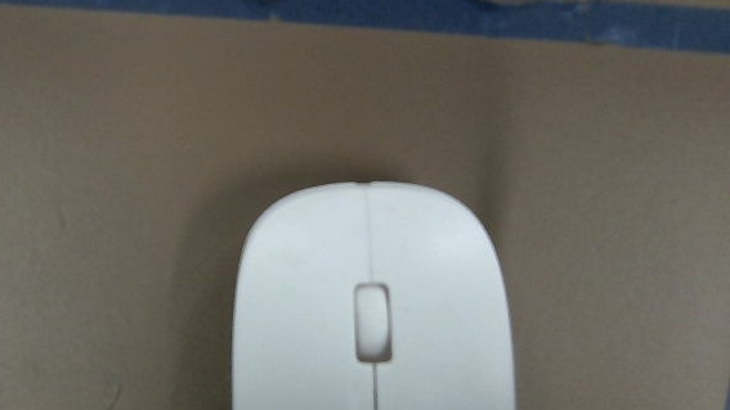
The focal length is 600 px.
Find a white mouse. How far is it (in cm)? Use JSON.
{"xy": [374, 397], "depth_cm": 11.8}
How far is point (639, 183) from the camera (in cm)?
14.0
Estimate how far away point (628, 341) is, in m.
0.15
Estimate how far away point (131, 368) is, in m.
0.15
